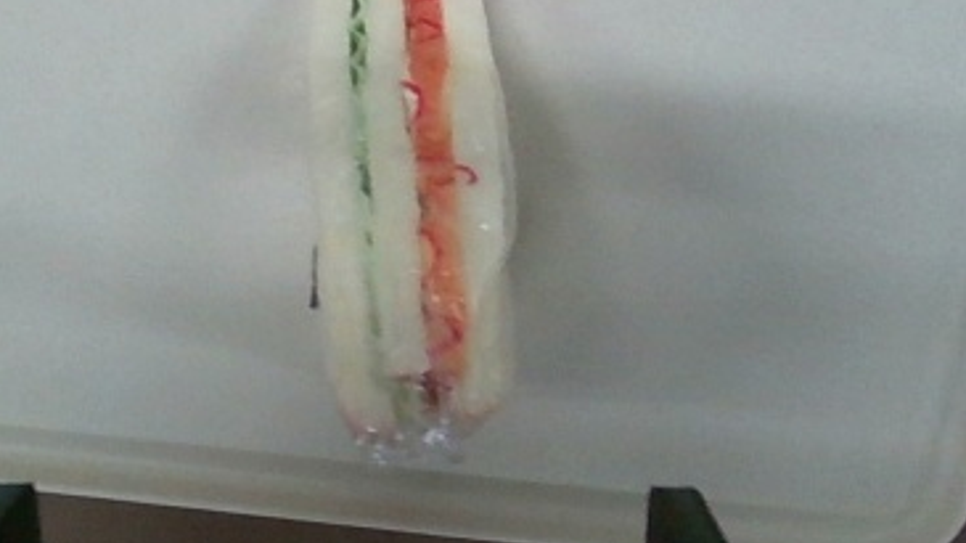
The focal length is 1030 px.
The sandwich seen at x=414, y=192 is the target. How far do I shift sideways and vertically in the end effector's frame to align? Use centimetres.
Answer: right 0.9 centimetres, then up 2.9 centimetres
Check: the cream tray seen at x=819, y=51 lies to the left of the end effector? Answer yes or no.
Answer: no
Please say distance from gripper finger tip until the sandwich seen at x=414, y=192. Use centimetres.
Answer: 11.4 centimetres
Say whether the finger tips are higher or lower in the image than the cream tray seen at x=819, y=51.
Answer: lower
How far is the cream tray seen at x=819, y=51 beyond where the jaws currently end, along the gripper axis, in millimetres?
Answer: 168 millimetres
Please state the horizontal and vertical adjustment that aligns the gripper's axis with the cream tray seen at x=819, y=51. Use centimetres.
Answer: right 13.5 centimetres, then up 6.2 centimetres
